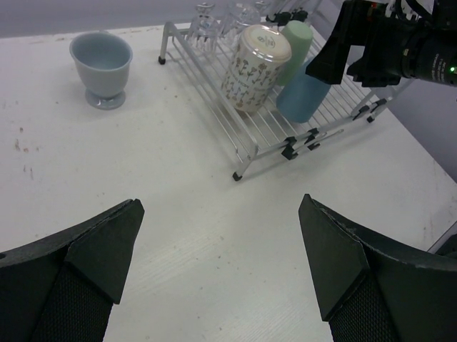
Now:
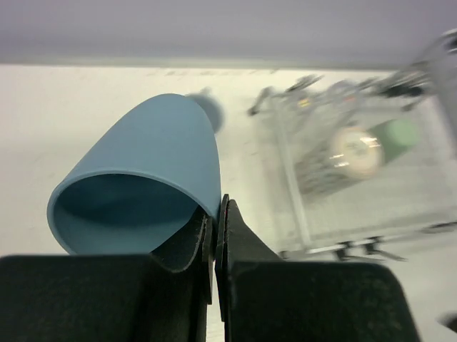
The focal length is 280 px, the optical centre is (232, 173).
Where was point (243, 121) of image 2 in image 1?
[156, 70]
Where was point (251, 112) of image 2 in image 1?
[161, 61]
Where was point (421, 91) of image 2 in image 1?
[306, 16]
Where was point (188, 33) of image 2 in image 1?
out of view
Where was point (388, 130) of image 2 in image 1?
[289, 29]
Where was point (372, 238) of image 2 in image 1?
[310, 130]
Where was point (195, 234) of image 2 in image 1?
on the gripper
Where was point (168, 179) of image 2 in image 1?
out of view
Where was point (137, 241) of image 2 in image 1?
out of view
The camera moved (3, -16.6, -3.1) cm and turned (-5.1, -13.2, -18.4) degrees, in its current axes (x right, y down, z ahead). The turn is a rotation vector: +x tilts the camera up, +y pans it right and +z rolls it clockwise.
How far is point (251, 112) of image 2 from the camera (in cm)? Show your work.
Same point in image 1: (161, 61)
Lens distortion: small
Without the rotation = (161, 61) rotated by (5.1, 13.2, 18.4) degrees = (268, 26)
Parallax in y = 26 - 112 = -86 px
Pixels from centre = 26 - 173 = -147 px
Depth = (focal length * move down - pixels from centre * move ahead) / parallax = (280 * (-16.6) - (-147) * (-3.1)) / (-86) = (-4648 - 455.7) / (-86) = -5103.7 / (-86) = 59.3 cm
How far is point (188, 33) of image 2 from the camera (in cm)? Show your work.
Same point in image 1: out of view, so can't triangulate
Depth ≈ 55.6 cm
